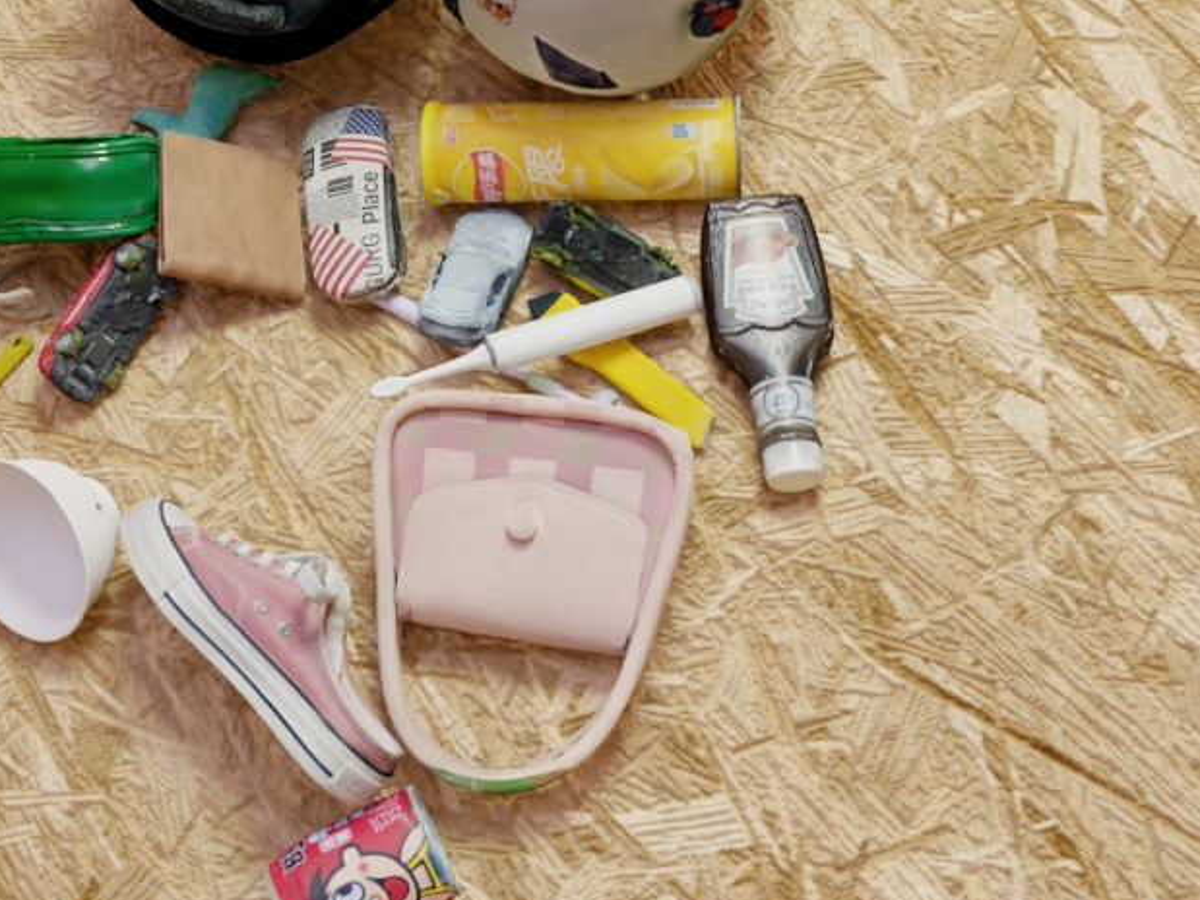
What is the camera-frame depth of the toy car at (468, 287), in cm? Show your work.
Edges: (507, 210), (445, 345)
Real size across the line of sight ≈ 9.8 cm
Size in pixels = √((507 - 445)² + (345 - 210)²) = 149 px
Focal length ≈ 1780 px
Depth = focal length · real size / size in pixels = 1780 · 9.8 / 149 = 117.1 cm
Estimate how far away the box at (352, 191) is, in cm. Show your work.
Edges: (338, 108), (362, 302)
Real size across the line of sight ≈ 13.4 cm
Size in pixels = √((362 - 338)² + (302 - 108)²) = 195 px
Depth = focal length · real size / size in pixels = 1780 · 13.4 / 195 = 122.3 cm
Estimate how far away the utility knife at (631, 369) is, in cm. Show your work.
Edges: (535, 297), (708, 437)
Real size across the line of sight ≈ 14.3 cm
Size in pixels = √((708 - 535)² + (437 - 297)²) = 223 px
Depth = focal length · real size / size in pixels = 1780 · 14.3 / 223 = 114.1 cm
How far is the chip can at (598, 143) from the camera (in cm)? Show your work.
Edges: (418, 154), (740, 149)
Real size across the line of sight ≈ 21.6 cm
Size in pixels = √((740 - 418)² + (154 - 149)²) = 322 px
Depth = focal length · real size / size in pixels = 1780 · 21.6 / 322 = 119.4 cm
